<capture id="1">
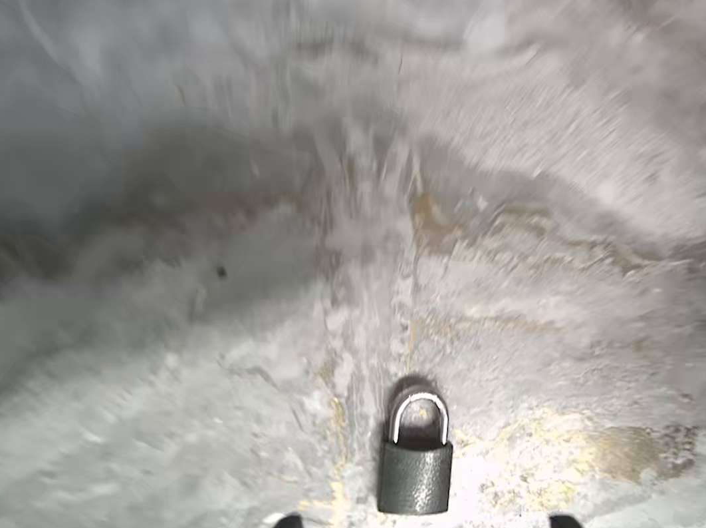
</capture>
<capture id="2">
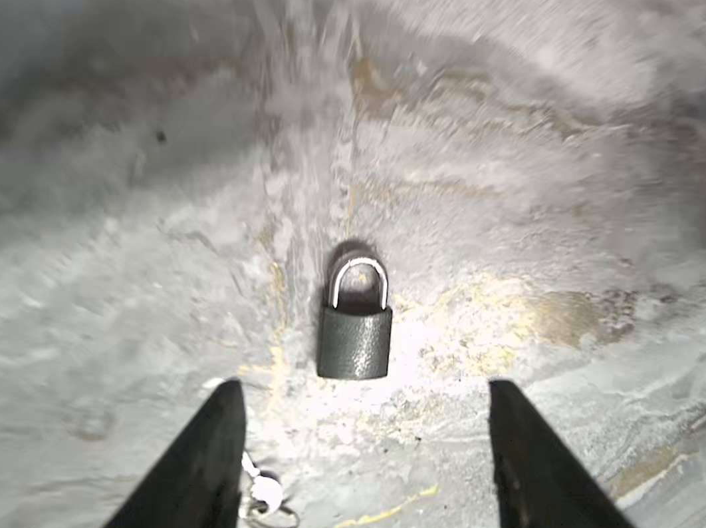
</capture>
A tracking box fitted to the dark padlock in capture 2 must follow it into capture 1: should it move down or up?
down

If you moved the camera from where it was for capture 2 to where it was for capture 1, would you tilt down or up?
up

